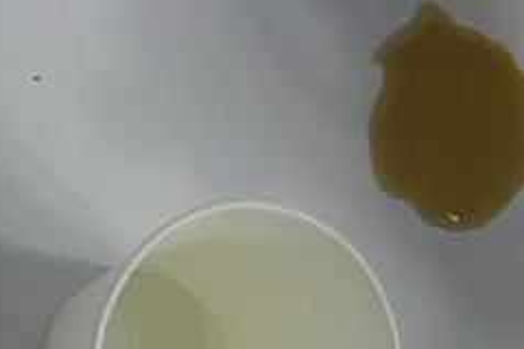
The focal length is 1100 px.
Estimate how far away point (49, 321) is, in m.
0.296
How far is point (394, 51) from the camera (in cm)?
34.0
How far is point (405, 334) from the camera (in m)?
0.335
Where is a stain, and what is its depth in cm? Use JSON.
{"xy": [455, 116], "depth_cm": 34.6}
